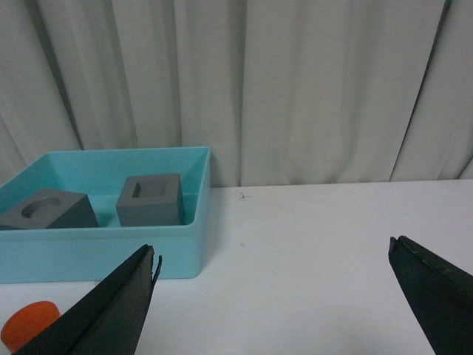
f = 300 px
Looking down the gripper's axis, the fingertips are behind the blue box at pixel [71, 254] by 20.5 centimeters.
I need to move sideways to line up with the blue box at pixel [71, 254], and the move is 22.5 centimeters left.
